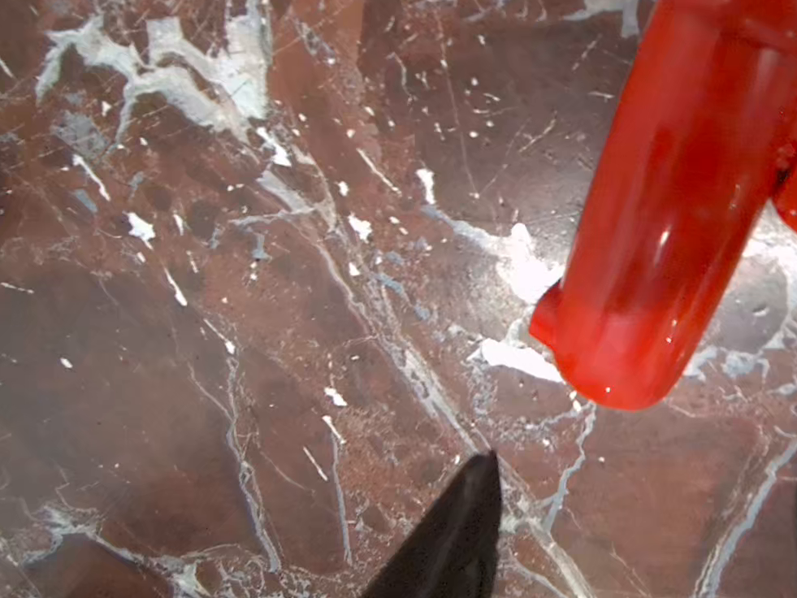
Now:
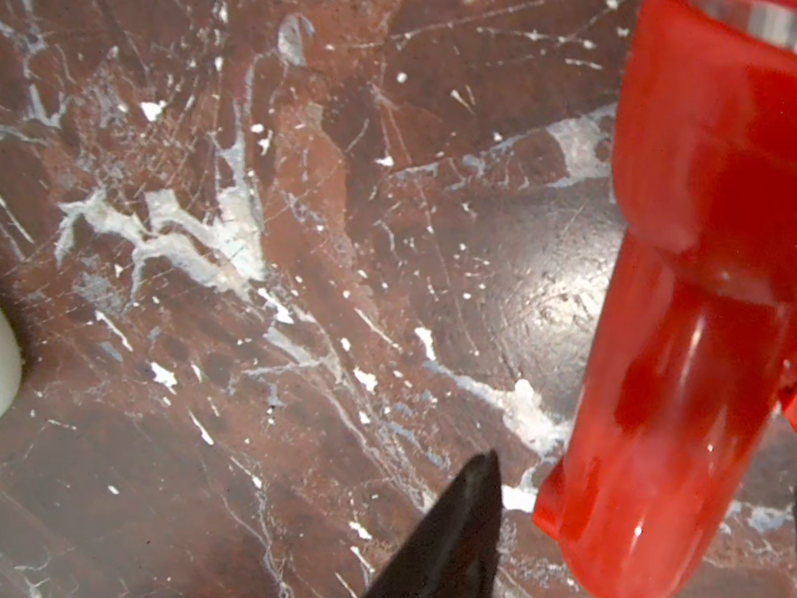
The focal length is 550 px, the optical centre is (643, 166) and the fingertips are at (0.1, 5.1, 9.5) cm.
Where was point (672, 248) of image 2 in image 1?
out of view
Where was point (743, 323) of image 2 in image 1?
[761, 68]
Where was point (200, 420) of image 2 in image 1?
[175, 278]
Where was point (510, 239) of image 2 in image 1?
[522, 74]
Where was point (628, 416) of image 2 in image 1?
[641, 189]
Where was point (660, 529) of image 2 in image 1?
[662, 307]
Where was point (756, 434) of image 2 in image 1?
[757, 208]
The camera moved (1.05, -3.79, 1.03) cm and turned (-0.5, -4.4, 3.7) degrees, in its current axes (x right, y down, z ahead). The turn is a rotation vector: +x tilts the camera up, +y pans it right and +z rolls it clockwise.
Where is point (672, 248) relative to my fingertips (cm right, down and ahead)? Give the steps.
Match in image 1: out of view, so can't triangulate
Depth ≈ 7.6 cm
Right of the camera = (x − centre x) × depth ÷ focal length = (672 − 643) × 7.6 ÷ 550 = 0.4 cm
Down from the camera = (y − centre y) × depth ÷ focal length = (248 − 166) × 7.6 ÷ 550 = 1.1 cm
From the fingertips = (right, down, depth) − fingertips = (0.4, 1.1, 7.6) − (0.1, 5.1, 9.5) = (0.3, -4.0, -1.9) cm
Between the fingers? no
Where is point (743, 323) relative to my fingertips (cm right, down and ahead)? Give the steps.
Match in image 1: (761, 68)
Lens distortion: small
Without the rotation = (761, 68) rotated by (0.5, 4.4, -3.7) degrees = (799, 52)
Disparity in y = 52 − 323 = -271 px
Pixels from centre = 52 − 166 = -114 px
Depth = (focal length × move down − pixels from centre × move ahead) ÷ disparity = (550 × (-3.79) − (-114) × 1.03) ÷ (-271) = (-2084.5 − (-117.42)) ÷ (-271) = -1967.08 ÷ (-271) = 7.3 cm
Right of the camera ≈ 1.3 cm
Down from the camera ≈ 1.9 cm
From the fingertips = (right, down, depth) − fingertips = (1.3, 1.9, 7.3) − (0.1, 5.1, 9.5) = (1.2, -3.2, -2.2) cm
Between the fingers? no
